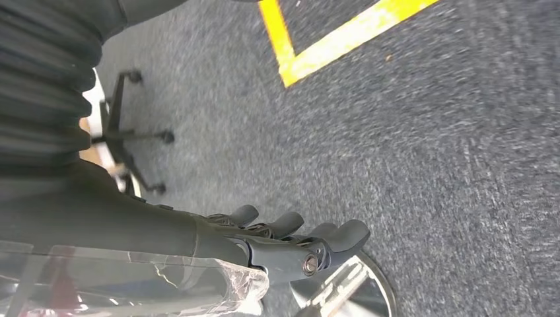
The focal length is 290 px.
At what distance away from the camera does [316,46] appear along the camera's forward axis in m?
0.80

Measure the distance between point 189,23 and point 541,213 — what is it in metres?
1.27

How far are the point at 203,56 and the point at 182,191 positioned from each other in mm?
805

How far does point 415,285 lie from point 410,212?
21.9 centimetres

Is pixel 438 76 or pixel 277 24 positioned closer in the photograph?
pixel 438 76

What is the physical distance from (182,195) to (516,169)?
151.0 centimetres

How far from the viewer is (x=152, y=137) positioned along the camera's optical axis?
5.576 ft

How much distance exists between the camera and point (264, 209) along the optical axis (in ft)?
3.79

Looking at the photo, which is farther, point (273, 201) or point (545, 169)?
point (273, 201)

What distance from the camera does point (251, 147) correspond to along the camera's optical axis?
110.6 centimetres

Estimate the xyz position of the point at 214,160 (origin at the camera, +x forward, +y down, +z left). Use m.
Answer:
(1.312, -0.006, 0.296)

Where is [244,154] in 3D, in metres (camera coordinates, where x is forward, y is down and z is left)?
(1.152, -0.029, 0.139)

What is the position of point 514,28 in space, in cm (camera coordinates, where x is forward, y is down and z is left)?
(51.1, -24.2, -42.7)

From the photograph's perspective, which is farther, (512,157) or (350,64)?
(350,64)

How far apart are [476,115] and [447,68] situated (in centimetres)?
11.7

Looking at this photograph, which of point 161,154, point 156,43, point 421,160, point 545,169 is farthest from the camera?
point 161,154

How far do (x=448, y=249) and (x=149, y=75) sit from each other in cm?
155.2

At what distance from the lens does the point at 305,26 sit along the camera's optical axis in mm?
804

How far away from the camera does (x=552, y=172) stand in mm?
529

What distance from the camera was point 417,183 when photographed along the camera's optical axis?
70.7 cm

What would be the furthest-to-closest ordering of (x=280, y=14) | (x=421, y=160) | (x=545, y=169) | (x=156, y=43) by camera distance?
1. (x=156, y=43)
2. (x=280, y=14)
3. (x=421, y=160)
4. (x=545, y=169)

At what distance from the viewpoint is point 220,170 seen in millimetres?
1298

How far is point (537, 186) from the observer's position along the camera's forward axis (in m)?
0.55
